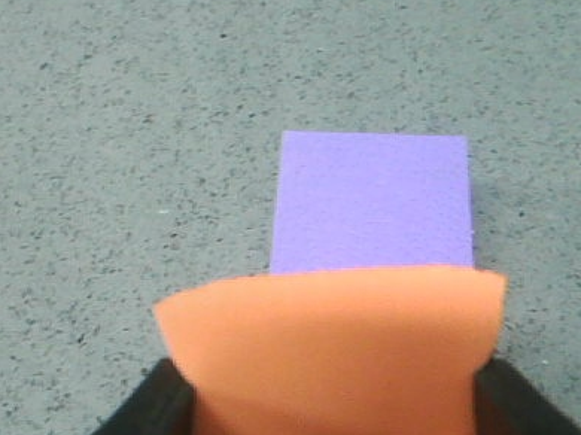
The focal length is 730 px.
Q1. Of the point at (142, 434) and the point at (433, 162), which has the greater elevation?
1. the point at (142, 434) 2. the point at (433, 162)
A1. 1

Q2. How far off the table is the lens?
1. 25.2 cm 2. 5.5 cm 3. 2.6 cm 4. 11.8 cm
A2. 1

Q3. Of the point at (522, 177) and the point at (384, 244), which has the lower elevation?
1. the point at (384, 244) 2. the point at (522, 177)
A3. 2

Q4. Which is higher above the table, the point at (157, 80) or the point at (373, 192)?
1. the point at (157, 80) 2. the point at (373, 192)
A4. 2

